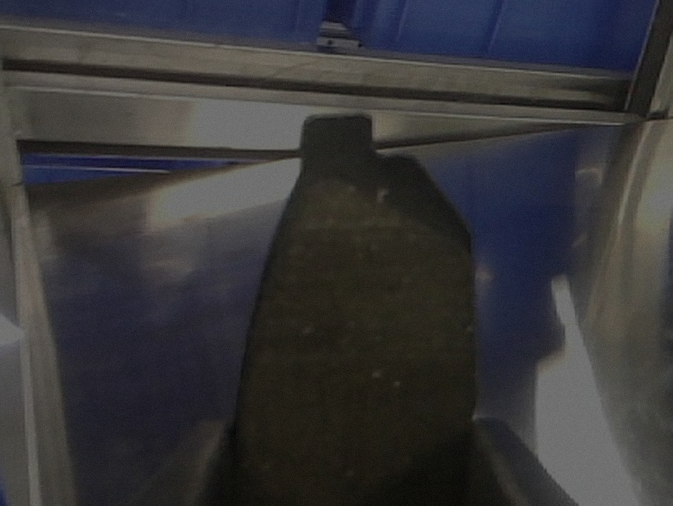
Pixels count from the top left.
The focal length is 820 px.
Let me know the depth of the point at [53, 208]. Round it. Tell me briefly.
The point at [53, 208] is at a depth of 23in.

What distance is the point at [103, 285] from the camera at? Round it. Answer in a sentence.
The image puts the point at [103, 285] at a depth of 20in.

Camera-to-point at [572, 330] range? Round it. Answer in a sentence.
The z-distance from the camera to the point at [572, 330] is 20in.

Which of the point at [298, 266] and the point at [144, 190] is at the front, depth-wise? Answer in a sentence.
When the point at [298, 266] and the point at [144, 190] are compared by distance to the camera, the closer is the point at [298, 266].

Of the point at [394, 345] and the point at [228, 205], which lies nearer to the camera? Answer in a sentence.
Comparing how far the point at [394, 345] and the point at [228, 205] are from the camera, the nearer is the point at [394, 345].

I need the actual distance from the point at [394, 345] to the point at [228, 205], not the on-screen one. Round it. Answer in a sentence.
The 3D distance between the point at [394, 345] and the point at [228, 205] comes to 20in.

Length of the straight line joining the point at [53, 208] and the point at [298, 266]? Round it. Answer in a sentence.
The vector from the point at [53, 208] to the point at [298, 266] has a length of 20in.

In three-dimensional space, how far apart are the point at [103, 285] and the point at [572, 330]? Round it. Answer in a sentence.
Measured in 3D, the distance from the point at [103, 285] to the point at [572, 330] is 11in.

